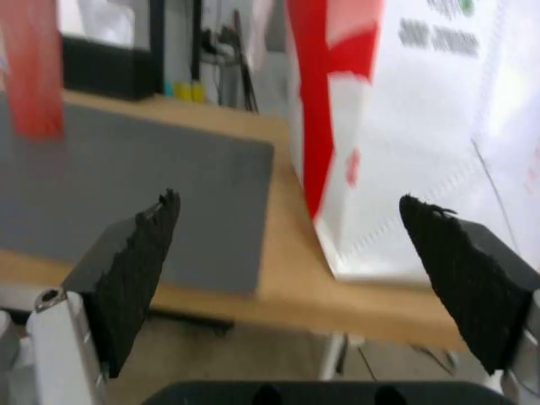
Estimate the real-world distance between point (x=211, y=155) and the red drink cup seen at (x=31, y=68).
24.8 centimetres
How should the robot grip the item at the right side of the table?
Gently, so it doesn't crush or tear
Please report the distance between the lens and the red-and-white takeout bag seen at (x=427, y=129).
21.5 centimetres
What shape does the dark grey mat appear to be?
Rectangular
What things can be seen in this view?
Paper bag, grey mat, red cup, wooden table, gripper fingers, cables
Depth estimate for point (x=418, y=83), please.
20.8 centimetres
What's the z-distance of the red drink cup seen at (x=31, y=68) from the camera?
35.7 centimetres
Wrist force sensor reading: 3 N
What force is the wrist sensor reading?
3 N
